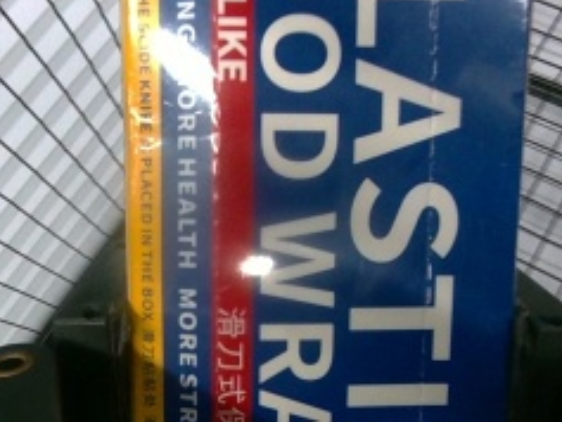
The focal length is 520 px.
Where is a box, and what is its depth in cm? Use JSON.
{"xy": [326, 79], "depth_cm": 6.0}
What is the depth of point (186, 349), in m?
0.063
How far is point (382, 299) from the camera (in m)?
0.063
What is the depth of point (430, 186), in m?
0.062
